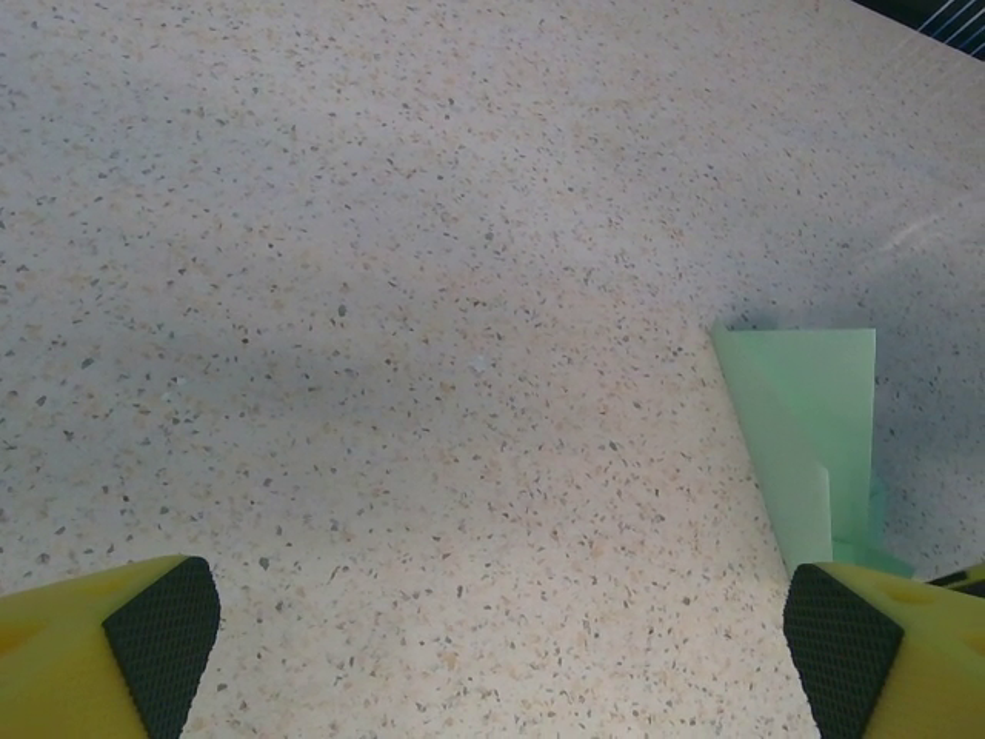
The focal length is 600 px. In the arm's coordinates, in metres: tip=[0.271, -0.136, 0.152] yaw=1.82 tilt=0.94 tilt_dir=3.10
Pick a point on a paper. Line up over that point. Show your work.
Paper: at (802, 385)
Going straight down, the gripper lands at: (355, 609)
Error right in the picture ≈ 0.221 m
Error up in the picture ≈ 0.115 m
Picture right, in the arm's axes = (cos(yaw), sin(yaw)) = (cos(1.82), sin(1.82)) = (-0.247, 0.969)
Picture up, in the arm's axes = (-sin(yaw), cos(yaw)) = (-0.969, -0.247)
Move = error right · picture right + error up · picture up = 0.221 · (-0.247, 0.969) + 0.115 · (-0.969, -0.247) = (-0.166, 0.186) m
Goal = tip + move = (0.271, -0.136) + (-0.166, 0.186) = (0.105, 0.050) m
Distance to move = √((-0.166)² + 0.186²) = 0.249 m
Lined up before moving (within 0.02 m)? 0.249 ≥ 0.02, so no
